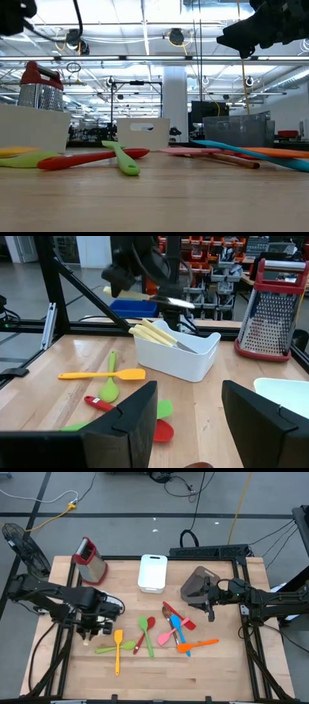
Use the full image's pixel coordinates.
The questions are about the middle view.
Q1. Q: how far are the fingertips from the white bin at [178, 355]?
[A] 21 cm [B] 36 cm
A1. B

